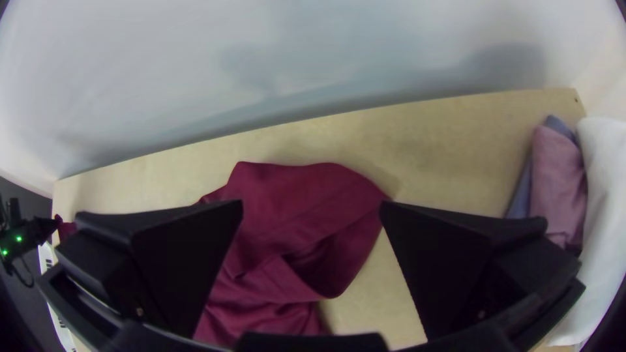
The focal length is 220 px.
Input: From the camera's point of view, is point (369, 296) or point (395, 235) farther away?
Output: point (369, 296)
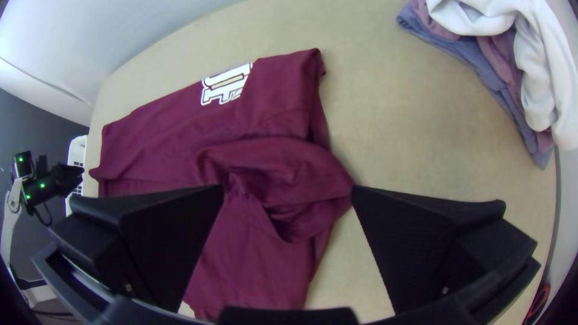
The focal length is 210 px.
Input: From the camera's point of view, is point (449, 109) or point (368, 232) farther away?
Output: point (449, 109)
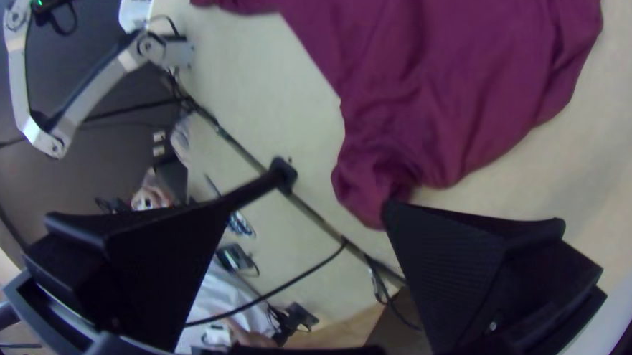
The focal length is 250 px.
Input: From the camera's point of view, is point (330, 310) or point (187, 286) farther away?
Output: point (330, 310)
